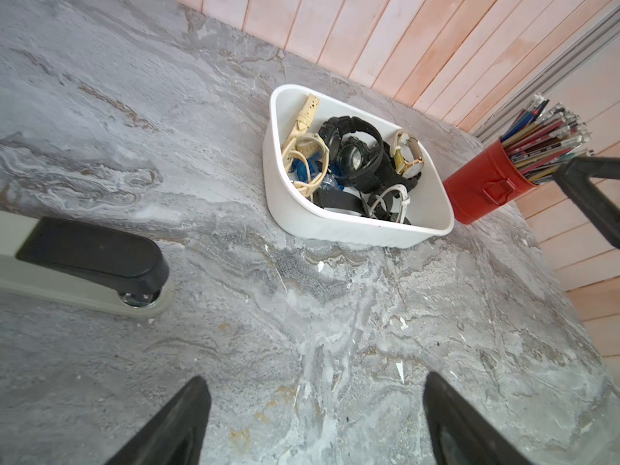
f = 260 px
Q1. If this picture were projected onto a screen, which side would the cream-strapped watch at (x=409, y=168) be on for the audience in front: left or right?
A1. right

Q2. In an upside-down mirrored copy of this picture, flipped only top to bottom, which half holds the stapler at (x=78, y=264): left or right?
A2. left

Q3. Scanning the photo from top to bottom, do you reach the stapler after the cream-strapped watch?
A3. yes

Q4. False or true: from the camera, it is false that the cream-strapped watch is right of the stapler?
A4. false

Q5. If the camera faces along -z, as in OpenGL, which would have the larger z coordinate, the cream-strapped watch or the stapler?
A5. the stapler

Q6. A laser rangefinder at the camera fires one pulse that strikes both the stapler and the cream-strapped watch. Does the reflection off the stapler come back later?
A6. no

